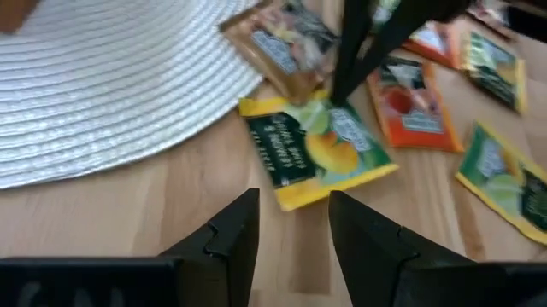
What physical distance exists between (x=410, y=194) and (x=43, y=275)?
0.170 meters

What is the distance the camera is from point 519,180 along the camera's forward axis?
0.193m

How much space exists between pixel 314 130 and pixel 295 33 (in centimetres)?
7.0

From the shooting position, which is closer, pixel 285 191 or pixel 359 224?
pixel 359 224

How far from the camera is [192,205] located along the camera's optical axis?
0.124m

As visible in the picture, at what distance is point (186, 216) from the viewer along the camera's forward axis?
0.122 meters

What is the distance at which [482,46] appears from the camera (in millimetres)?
255

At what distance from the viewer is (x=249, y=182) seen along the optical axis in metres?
0.137

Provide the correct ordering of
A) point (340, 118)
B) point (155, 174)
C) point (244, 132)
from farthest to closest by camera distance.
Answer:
point (340, 118) → point (244, 132) → point (155, 174)

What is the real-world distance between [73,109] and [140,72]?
3.5 centimetres

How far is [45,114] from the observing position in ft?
0.390

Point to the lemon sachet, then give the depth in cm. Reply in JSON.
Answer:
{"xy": [316, 150], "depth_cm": 15.2}

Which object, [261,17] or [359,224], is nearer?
[359,224]

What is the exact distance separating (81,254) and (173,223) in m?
0.035

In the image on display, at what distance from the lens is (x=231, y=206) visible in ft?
0.282

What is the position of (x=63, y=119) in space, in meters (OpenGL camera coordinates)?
(-0.093, 0.016, -0.120)

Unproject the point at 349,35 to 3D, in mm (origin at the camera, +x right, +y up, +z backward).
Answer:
(40, 65, -149)

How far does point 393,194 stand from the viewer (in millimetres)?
160
